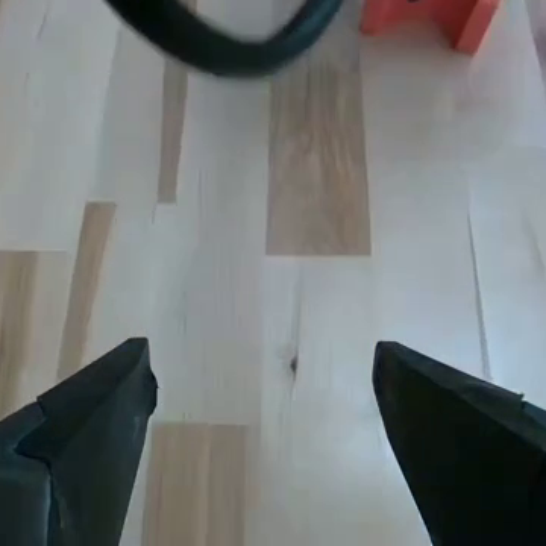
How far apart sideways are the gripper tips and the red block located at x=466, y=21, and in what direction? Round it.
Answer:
0.11 m right
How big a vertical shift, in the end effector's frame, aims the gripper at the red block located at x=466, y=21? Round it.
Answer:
0.09 m up
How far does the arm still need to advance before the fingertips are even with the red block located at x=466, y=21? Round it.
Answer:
approx. 0.17 m
